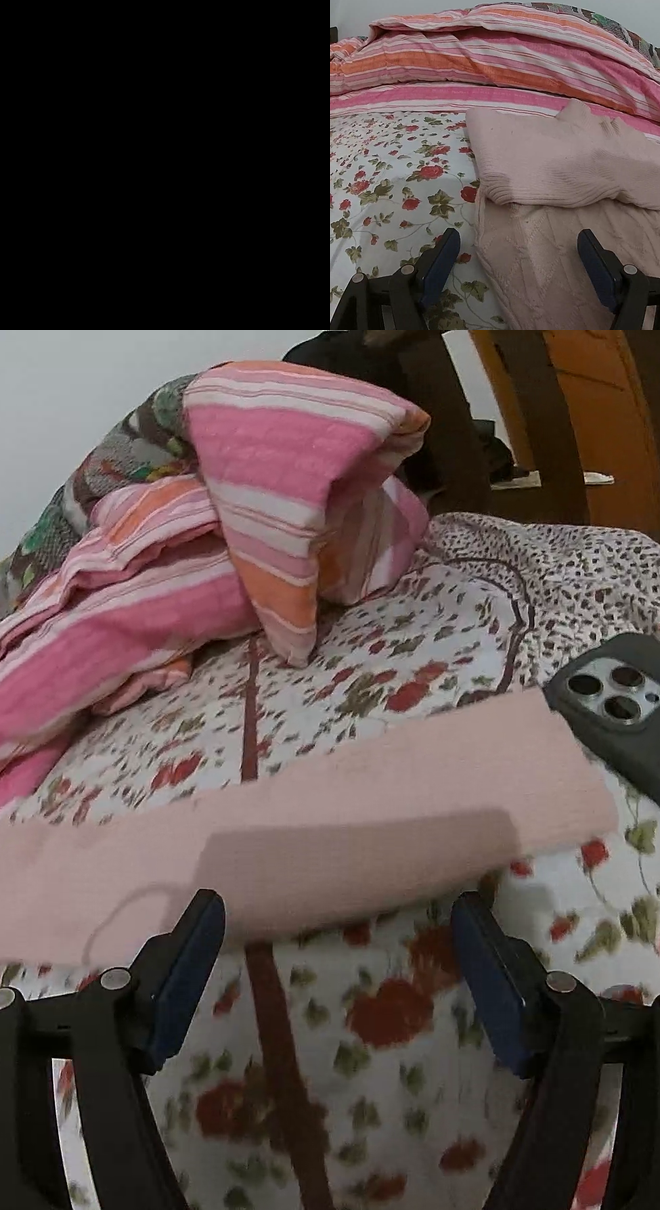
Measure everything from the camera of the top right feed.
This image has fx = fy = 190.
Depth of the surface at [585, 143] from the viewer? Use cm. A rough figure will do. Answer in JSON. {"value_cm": 22}
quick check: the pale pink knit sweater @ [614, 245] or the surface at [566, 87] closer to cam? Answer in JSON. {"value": "pale pink knit sweater @ [614, 245]"}
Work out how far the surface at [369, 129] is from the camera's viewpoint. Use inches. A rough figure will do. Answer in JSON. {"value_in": 9}
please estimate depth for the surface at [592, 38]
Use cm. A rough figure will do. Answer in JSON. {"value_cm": 28}
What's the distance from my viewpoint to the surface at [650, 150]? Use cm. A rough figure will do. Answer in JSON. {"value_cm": 24}
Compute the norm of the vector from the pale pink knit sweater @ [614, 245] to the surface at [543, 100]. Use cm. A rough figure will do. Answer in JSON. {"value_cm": 29}
